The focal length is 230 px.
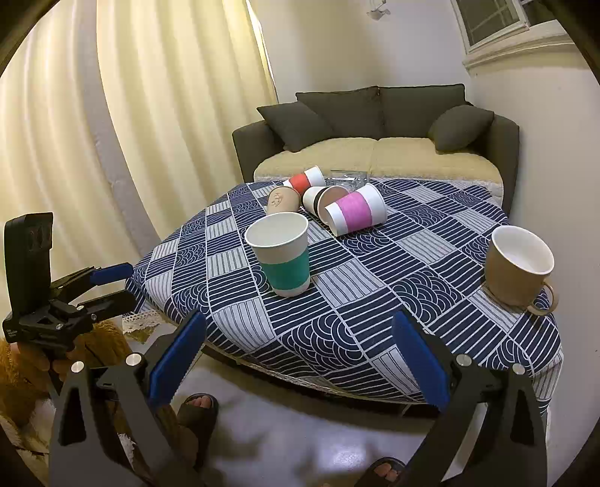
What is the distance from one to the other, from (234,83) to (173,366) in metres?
1.62

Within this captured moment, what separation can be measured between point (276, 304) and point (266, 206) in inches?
12.69

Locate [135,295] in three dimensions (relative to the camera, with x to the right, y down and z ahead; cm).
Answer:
(-36.7, 10.7, 42.2)

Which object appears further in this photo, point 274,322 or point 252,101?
point 252,101

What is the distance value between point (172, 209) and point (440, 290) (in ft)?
3.77

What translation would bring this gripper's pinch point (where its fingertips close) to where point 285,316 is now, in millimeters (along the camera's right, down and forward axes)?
(-15, 45, 138)

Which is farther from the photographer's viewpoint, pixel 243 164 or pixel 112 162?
pixel 243 164

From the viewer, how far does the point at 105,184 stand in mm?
645

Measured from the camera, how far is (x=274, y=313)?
0.28 meters

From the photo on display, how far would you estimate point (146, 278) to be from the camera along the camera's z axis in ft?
1.31

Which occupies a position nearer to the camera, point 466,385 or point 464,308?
point 466,385

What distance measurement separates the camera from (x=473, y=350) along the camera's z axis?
165 mm

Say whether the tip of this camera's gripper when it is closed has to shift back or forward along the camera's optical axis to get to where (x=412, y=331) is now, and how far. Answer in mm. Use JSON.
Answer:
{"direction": "back", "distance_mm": 42}

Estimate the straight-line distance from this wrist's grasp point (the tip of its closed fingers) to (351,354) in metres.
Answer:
0.12

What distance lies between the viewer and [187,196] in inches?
43.15

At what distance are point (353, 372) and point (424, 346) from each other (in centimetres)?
17.3

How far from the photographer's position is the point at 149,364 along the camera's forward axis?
0.212 feet

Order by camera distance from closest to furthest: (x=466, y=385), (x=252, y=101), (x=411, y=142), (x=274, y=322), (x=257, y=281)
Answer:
(x=466, y=385)
(x=274, y=322)
(x=257, y=281)
(x=411, y=142)
(x=252, y=101)

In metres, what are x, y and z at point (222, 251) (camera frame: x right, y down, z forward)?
(-0.142, 0.005, 0.427)

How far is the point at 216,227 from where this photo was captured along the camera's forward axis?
0.52 metres

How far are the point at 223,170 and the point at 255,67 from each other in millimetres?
872

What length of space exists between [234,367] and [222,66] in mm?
1596

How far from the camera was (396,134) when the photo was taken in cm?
113.2

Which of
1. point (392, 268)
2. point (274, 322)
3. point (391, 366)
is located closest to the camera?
point (391, 366)

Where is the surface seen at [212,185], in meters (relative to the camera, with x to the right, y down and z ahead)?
(-0.489, -0.363, 1.237)

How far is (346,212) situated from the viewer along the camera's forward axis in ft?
1.16

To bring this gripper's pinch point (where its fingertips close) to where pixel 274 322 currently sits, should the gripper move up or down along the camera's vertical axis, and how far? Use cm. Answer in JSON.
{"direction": "down", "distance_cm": 5.1}
